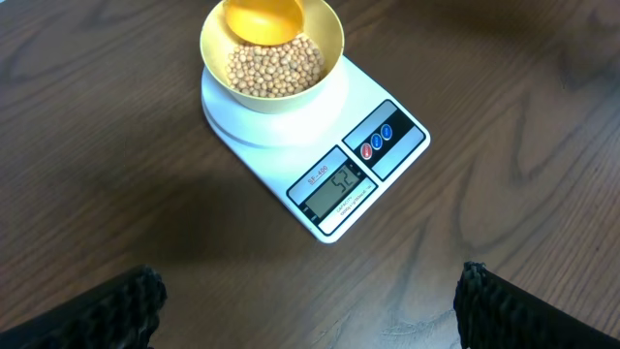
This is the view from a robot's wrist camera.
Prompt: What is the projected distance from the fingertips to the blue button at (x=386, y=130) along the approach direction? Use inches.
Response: 8.7 in more.

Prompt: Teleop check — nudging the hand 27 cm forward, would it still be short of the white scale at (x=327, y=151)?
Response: Nope

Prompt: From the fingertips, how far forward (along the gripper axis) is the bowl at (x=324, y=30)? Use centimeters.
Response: About 24.6 cm along the axis.

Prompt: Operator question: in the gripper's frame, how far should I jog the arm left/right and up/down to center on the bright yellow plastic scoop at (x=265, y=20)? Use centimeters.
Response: It's 4.1 cm to the left and 7.3 cm up.

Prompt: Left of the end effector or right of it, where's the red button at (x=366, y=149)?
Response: Right!

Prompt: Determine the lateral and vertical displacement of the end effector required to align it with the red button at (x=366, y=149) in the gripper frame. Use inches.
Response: The alignment correction needed for the red button at (x=366, y=149) in the gripper's frame is 2.0 in to the right and 1.5 in down.

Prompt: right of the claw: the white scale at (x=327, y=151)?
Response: Yep

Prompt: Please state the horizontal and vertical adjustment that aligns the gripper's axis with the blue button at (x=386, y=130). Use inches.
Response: To center the blue button at (x=386, y=130) on the tool axis, the gripper moves 2.8 in to the right and 0.9 in down.

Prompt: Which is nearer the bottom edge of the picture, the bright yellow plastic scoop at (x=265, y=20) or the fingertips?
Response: The fingertips are closer to the bottom edge than the bright yellow plastic scoop at (x=265, y=20).

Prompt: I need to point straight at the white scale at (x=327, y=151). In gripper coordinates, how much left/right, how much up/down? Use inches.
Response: To line the gripper up with the white scale at (x=327, y=151) in its own frame, it should move 0.6 in to the right and 1.5 in down.

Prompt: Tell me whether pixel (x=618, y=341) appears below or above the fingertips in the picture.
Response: In the picture, pixel (x=618, y=341) is below the fingertips.

